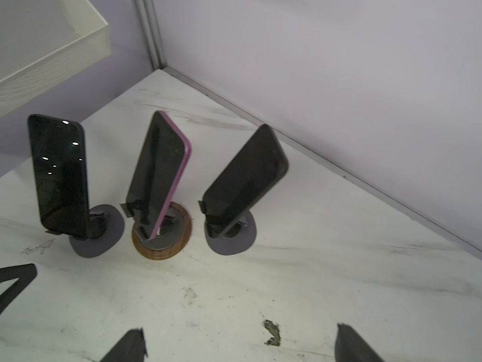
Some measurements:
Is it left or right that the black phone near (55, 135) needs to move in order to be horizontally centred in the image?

Right

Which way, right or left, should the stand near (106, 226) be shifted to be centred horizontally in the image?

Right

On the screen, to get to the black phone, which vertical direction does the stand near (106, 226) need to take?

Up

